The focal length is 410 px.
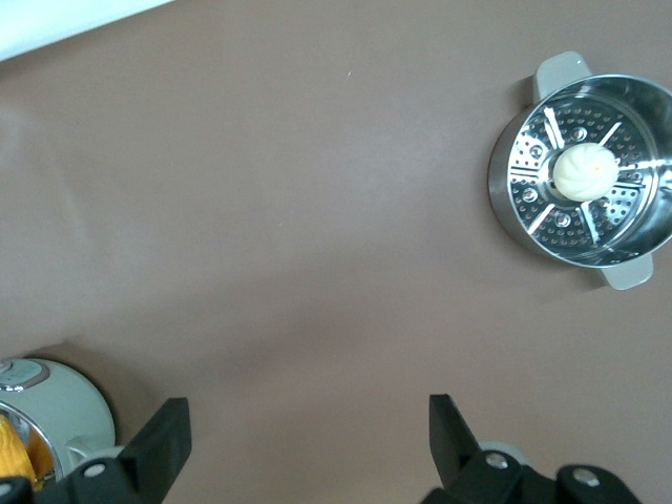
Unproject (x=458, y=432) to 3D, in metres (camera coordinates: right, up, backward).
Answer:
(0.035, -0.053, -0.119)

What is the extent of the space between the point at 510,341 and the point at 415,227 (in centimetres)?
22.6

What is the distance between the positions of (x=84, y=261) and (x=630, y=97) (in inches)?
31.80

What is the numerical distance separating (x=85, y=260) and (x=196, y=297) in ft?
0.595

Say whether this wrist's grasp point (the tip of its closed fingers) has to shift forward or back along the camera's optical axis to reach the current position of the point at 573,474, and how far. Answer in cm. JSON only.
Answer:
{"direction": "back", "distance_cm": 6.6}

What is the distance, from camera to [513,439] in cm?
62.7

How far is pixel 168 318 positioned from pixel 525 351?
54.8 cm

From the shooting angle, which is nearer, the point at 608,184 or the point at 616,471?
the point at 608,184

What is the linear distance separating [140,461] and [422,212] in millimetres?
525

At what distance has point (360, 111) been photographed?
0.579 m

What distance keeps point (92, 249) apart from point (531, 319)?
2.210 feet

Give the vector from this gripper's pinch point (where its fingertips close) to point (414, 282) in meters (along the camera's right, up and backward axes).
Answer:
(0.123, 0.016, -0.441)

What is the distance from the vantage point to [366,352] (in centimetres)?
62.0

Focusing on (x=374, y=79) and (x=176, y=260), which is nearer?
(x=374, y=79)

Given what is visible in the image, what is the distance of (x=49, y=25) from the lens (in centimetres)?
57.2

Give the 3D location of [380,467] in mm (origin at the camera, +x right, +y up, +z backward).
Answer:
(67, -340, -641)

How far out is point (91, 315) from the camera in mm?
630

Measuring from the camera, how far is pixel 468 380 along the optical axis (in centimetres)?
61.9

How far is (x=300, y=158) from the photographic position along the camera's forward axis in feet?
1.935

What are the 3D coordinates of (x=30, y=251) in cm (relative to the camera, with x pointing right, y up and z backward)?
(-47.5, 0.3, -62.1)

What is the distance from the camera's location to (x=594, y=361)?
60.8 cm

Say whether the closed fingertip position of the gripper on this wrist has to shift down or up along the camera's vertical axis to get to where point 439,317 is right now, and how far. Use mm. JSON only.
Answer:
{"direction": "down", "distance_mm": 36}

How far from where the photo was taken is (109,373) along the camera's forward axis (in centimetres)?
64.0

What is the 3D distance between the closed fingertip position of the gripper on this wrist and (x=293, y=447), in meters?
0.544
